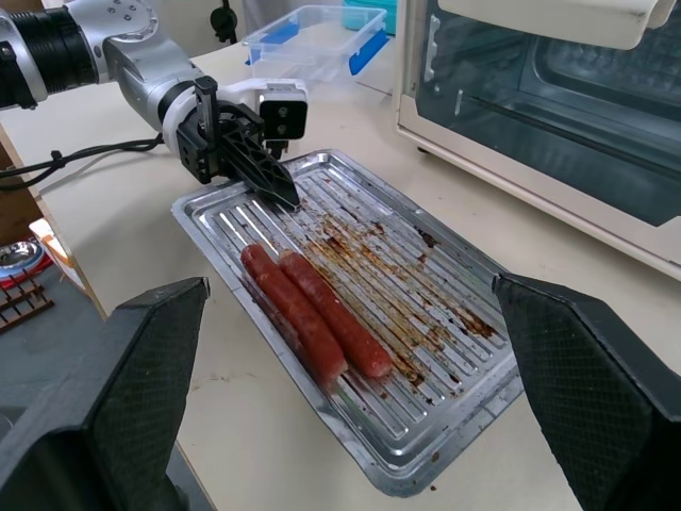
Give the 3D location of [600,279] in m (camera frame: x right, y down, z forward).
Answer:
(0.181, 0.017, 0.283)

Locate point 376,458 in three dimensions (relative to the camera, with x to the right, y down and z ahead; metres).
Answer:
(0.018, 0.092, 0.188)

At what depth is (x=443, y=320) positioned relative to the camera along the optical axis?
0.25 metres

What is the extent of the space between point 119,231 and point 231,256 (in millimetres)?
148

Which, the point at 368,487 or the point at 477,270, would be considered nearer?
the point at 368,487

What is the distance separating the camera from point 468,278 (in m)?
0.27

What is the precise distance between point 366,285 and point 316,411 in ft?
0.30

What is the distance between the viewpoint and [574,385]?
70 mm

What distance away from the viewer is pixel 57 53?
0.932ft

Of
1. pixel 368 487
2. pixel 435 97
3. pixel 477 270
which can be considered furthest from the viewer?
pixel 435 97

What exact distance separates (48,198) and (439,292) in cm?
35.8

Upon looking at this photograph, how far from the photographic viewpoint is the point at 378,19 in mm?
586

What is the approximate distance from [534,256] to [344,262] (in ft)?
0.46

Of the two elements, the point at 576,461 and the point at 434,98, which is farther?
the point at 434,98

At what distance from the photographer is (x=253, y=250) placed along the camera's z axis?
0.834ft

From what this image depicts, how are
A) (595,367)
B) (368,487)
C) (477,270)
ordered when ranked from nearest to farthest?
(595,367) < (368,487) < (477,270)

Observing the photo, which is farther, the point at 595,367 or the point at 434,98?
the point at 434,98

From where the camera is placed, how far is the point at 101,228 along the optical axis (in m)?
0.35

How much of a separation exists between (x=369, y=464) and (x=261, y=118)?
0.819 ft

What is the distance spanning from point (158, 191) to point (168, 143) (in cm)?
8.9

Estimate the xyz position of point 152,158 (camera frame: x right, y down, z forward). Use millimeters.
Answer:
(-189, -100, 431)

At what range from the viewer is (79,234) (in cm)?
34.6

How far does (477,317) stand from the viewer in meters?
0.25
